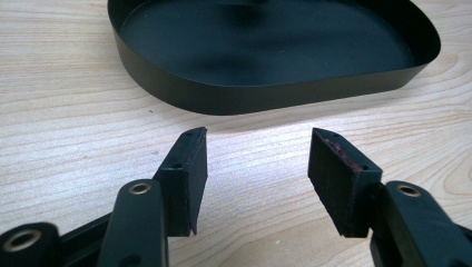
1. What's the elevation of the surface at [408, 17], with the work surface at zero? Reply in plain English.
Its height is 0.021 m.
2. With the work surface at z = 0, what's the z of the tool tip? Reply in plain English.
I'd estimate 0.039 m.
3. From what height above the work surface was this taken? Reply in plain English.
The camera is at 0.135 m.
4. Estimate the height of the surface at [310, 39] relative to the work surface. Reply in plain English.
It's 0.000 m up.
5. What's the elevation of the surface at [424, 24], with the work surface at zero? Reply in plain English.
Its height is 0.026 m.
